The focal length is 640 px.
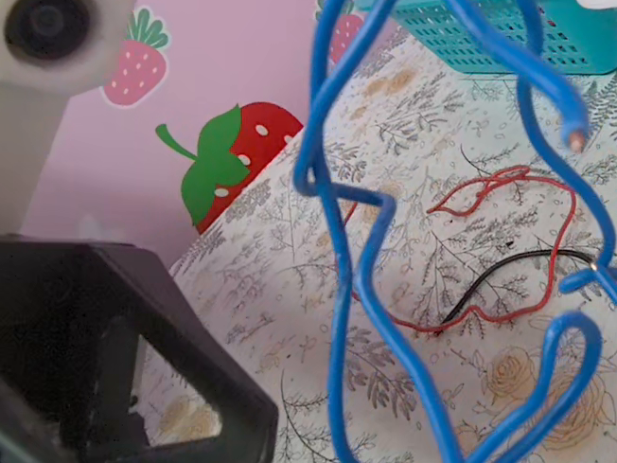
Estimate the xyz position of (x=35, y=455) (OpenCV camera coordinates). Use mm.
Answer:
(-41, 33, 122)

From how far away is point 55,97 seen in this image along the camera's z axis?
19.4 cm

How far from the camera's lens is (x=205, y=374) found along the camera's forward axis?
171mm

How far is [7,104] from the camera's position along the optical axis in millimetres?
187

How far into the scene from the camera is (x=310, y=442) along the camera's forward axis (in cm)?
40.3

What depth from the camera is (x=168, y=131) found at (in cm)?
76.1

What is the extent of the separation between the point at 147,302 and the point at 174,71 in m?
0.595

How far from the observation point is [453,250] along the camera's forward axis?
1.369 ft

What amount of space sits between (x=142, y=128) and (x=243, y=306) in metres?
0.273

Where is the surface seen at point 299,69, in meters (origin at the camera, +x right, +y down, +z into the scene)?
(-0.005, -0.186, 0.795)

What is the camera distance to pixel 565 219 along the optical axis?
0.341 m

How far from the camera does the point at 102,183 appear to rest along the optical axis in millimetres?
752

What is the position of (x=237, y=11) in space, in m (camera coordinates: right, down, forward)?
(-0.073, -0.236, 0.754)

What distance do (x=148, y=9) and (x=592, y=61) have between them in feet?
1.610

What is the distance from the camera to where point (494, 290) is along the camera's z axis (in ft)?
1.206
